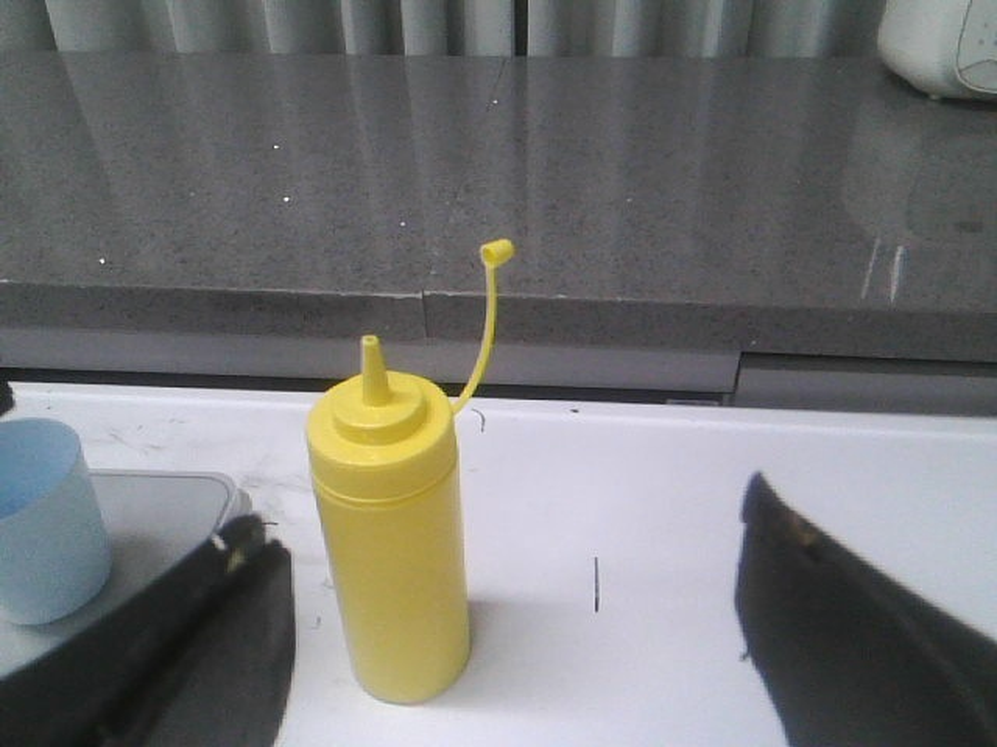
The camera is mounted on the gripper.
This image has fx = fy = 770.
Sorting detections by x descending, would the cup come before or after an object sitting exactly at the image centre?
Answer: After.
Suppose the cup moved straight down the image without any sideways drift. Would it end up in the right half of the frame?
Answer: No.
